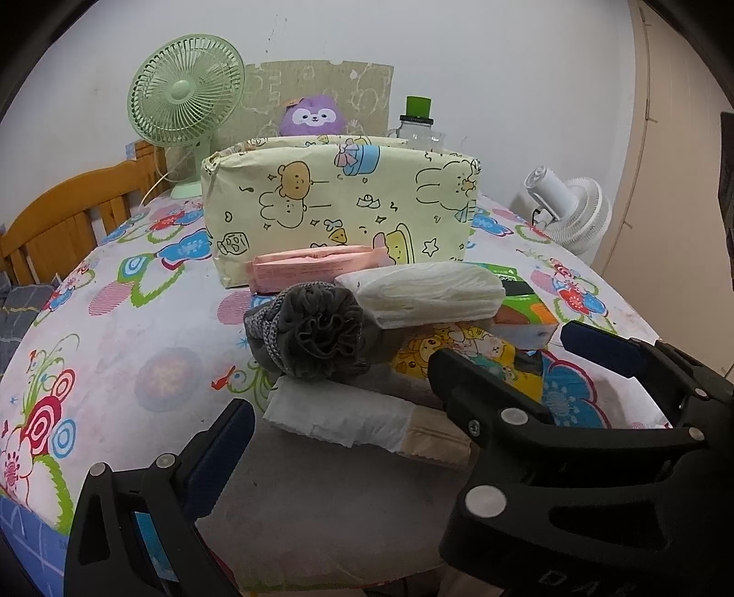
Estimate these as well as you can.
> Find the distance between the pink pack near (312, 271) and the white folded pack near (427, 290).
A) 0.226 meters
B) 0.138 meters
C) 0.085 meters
C
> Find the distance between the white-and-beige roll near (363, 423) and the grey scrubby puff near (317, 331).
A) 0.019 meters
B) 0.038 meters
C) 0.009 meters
B
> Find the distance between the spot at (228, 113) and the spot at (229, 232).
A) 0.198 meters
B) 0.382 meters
B
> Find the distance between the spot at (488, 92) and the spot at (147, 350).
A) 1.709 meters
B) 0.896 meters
B
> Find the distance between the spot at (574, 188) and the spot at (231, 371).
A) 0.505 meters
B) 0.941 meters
B
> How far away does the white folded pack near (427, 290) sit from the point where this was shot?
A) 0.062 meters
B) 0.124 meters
B
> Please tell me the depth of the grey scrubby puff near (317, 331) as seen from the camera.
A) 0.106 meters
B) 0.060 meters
A
